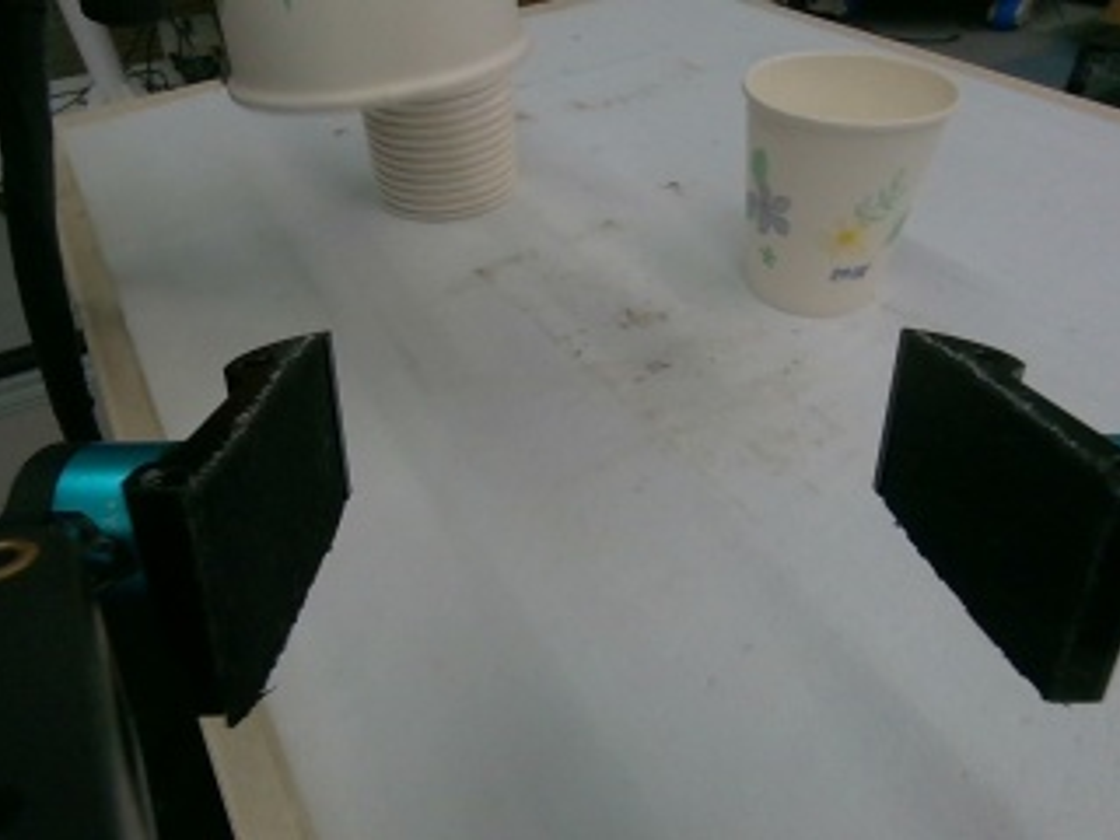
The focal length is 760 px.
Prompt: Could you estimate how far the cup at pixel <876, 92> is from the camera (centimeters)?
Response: Roughly 28.7 cm.

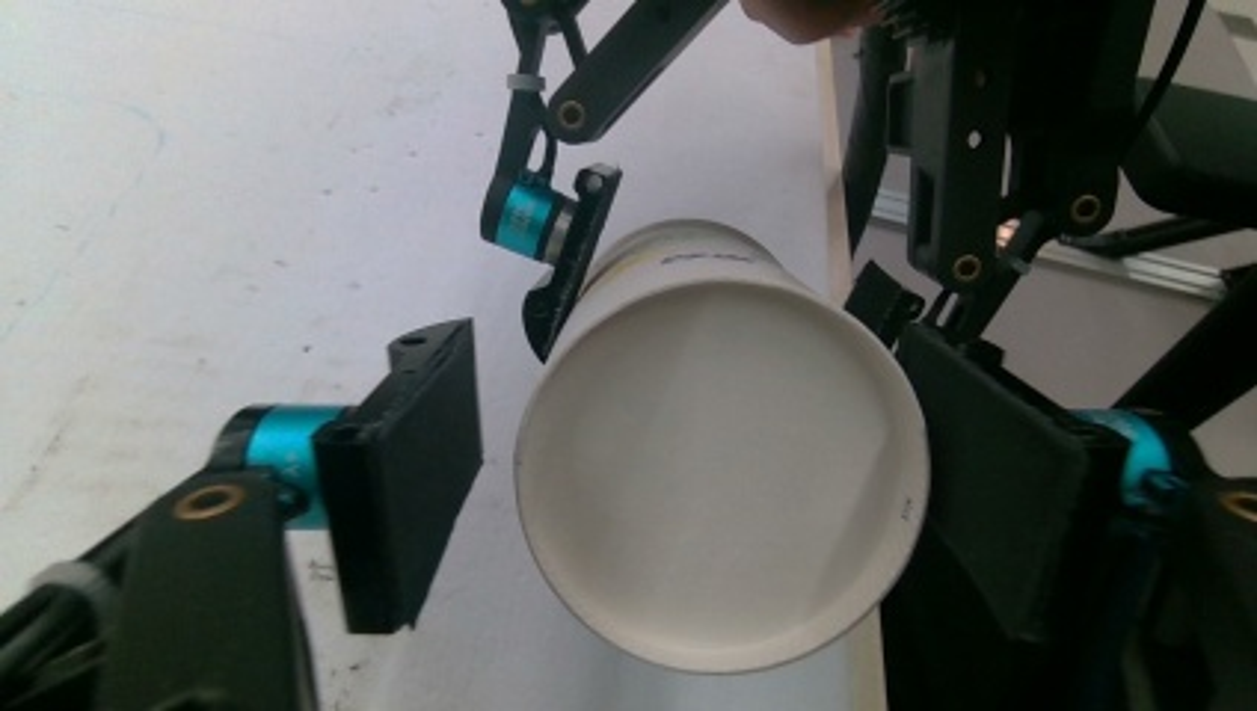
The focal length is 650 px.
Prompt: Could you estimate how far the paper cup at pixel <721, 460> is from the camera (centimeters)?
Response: Roughly 8.0 cm.

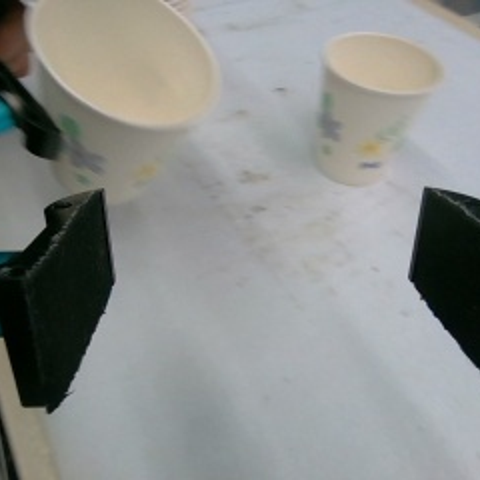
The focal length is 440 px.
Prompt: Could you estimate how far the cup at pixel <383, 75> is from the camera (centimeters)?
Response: Roughly 29.2 cm.

